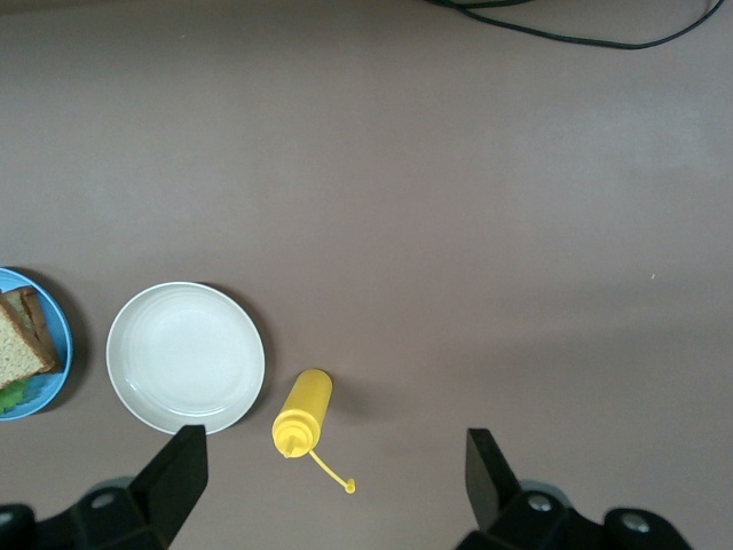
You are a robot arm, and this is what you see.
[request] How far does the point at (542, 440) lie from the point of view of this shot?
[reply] Roughly 576 mm from the viewpoint.
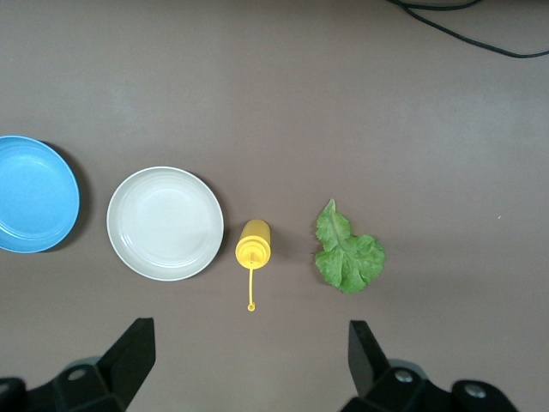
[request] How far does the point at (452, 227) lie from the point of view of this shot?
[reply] Roughly 592 mm from the viewpoint.
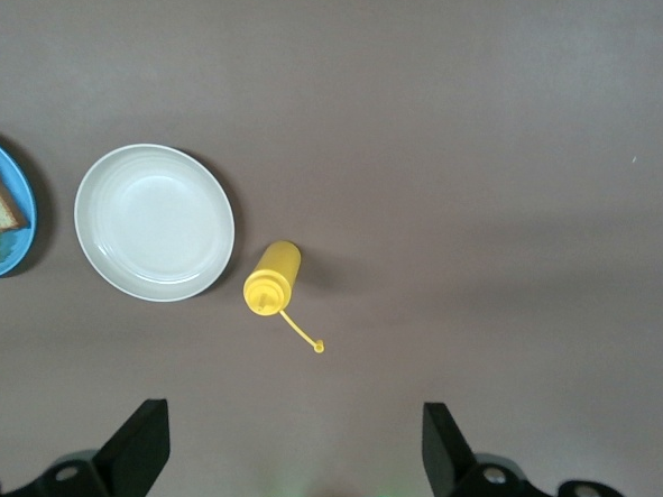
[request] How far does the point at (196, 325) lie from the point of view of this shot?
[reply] Roughly 593 mm from the viewpoint.
